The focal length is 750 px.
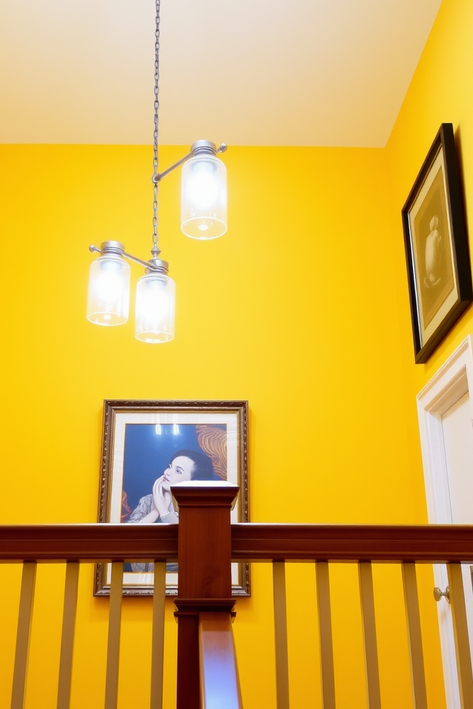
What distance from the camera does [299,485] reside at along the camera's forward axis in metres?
3.61

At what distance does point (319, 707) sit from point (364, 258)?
7.30ft

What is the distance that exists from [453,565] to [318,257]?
2669mm

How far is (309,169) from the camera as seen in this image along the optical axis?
424 centimetres

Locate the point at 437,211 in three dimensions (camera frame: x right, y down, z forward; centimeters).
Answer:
(84, -60, 318)

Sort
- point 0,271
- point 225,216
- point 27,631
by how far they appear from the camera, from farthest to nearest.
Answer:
1. point 0,271
2. point 225,216
3. point 27,631

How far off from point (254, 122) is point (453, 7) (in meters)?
1.23

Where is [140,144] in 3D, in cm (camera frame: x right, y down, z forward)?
(-54, -118, 423)

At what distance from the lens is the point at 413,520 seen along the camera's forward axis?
3.55m

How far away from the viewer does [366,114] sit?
13.3 ft

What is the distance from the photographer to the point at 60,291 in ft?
12.9

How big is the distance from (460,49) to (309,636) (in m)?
2.58

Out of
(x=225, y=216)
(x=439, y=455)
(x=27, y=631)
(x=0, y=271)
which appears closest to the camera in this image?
(x=27, y=631)

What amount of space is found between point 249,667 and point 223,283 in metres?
1.89

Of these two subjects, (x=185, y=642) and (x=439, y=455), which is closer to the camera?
(x=185, y=642)

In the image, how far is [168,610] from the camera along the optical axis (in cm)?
335

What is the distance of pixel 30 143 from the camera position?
423cm

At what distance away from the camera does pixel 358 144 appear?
4.28 meters

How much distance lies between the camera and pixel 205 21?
3450 mm

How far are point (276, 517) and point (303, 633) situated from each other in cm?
53

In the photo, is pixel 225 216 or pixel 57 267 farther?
pixel 57 267

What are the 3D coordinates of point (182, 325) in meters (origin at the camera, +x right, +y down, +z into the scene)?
(-0.28, -0.15, 3.87)

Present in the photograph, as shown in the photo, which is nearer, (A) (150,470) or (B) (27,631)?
(B) (27,631)
